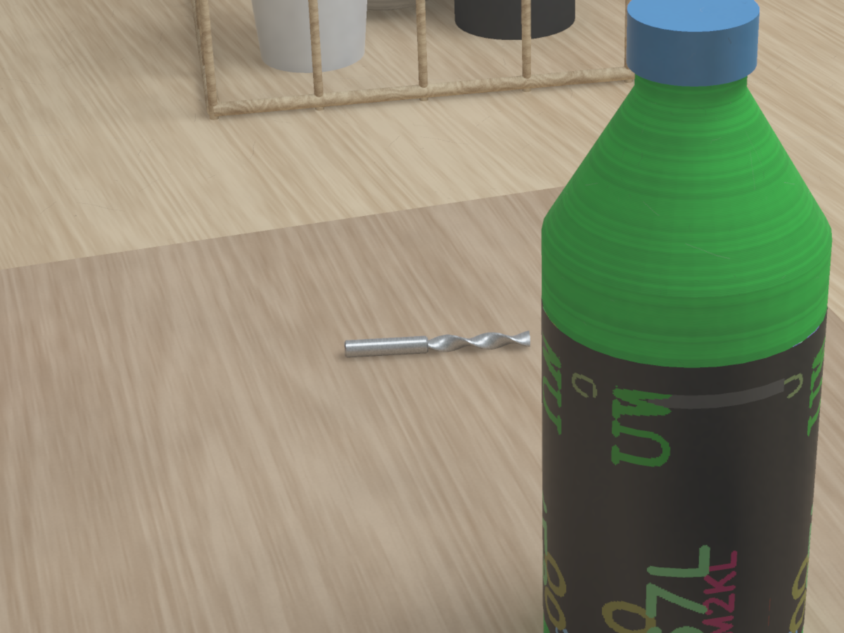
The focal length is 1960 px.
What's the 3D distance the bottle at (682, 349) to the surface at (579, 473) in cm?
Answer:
approx. 4.9 cm
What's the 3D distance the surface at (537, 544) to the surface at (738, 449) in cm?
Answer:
approx. 13.0 cm
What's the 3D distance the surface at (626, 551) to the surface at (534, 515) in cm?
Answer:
approx. 11.5 cm
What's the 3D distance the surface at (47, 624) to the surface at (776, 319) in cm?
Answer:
approx. 23.2 cm
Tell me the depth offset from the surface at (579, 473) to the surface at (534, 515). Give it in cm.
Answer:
approx. 11.4 cm
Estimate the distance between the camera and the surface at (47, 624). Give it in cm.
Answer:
approx. 55.6 cm
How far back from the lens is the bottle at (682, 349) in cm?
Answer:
approx. 45.0 cm
